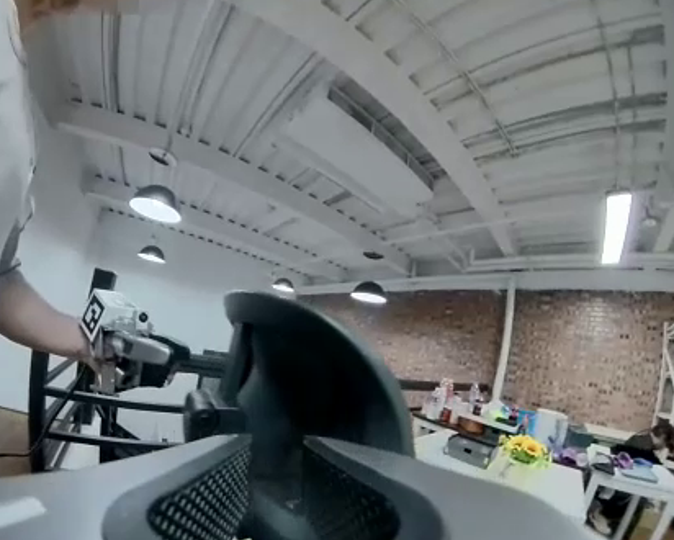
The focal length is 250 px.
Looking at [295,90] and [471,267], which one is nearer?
[295,90]

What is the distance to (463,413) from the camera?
4.752 feet

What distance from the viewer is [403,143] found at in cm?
221.4

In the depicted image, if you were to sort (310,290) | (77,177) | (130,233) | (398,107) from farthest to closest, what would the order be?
(310,290), (130,233), (77,177), (398,107)

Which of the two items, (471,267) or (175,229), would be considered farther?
(175,229)

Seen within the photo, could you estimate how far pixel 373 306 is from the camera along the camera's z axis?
5.125 m

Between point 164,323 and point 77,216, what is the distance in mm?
2952

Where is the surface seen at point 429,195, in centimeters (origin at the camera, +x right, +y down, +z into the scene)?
(88.6, -71.7, 239.5)

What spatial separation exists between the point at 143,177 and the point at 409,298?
4.884 metres

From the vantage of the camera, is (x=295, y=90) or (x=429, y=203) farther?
(x=429, y=203)

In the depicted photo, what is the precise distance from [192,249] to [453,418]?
5864 mm

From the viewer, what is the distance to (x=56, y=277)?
7.752 ft

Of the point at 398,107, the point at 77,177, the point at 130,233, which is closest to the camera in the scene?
the point at 398,107

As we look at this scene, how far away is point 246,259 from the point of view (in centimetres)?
615.3

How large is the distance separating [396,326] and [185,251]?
4912 mm

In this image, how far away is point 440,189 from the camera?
107.57 inches

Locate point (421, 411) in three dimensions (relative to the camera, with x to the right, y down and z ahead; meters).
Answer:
(0.681, 1.033, 1.685)

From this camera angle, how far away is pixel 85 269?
359.6 cm

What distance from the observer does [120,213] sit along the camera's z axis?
4183mm

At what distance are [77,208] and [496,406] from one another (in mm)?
5627

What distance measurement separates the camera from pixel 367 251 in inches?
139.39

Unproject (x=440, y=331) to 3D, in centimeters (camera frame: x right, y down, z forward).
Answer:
(172.2, 94.5, 394.4)

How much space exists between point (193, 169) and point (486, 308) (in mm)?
4287
